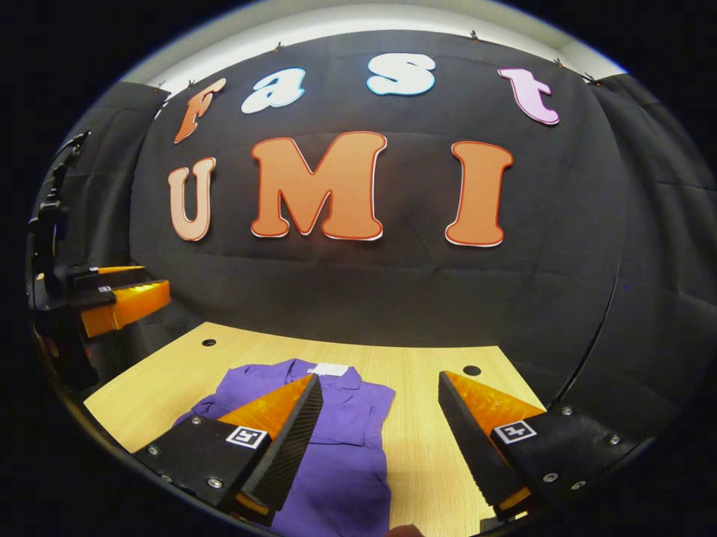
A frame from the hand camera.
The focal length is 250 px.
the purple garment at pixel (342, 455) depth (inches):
11.4
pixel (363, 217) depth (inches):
22.6
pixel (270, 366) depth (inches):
22.4
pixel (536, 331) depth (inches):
24.4
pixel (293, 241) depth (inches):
24.5
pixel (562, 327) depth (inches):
23.2
